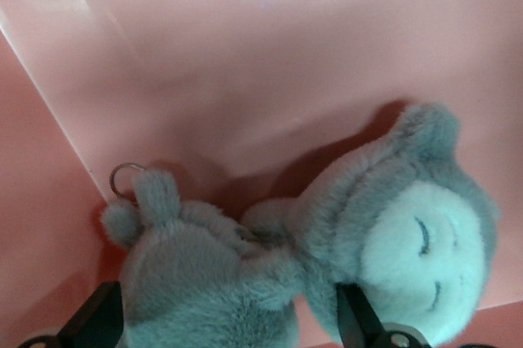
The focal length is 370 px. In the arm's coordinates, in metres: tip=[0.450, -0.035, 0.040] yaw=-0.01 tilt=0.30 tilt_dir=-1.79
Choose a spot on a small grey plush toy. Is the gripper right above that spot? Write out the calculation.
Small grey plush toy: pixel (392, 222)
Where the gripper would land: (229, 287)
Error right in the image ≈ 0.063 m
Error up in the image ≈ 0.042 m
Image right, in the arm's axes = (cos(yaw), sin(yaw)) = (cos(-0.01), sin(-0.01)) = (1.000, -0.010)
Image up, in the arm's axes = (-sin(yaw), cos(yaw)) = (0.010, 1.000)
Move = error right × image right + error up × image up = 0.063 × (1.000, -0.010) + 0.042 × (0.010, 1.000) = (0.063, 0.041) m
New position = tip + move = (0.450, -0.035) + (0.063, 0.041) = (0.513, 0.006) m
Length of the move = √(0.063² + 0.041²) = 0.075 m
Lined up (within 0.02 m)? 0.075 ≥ 0.02, so no
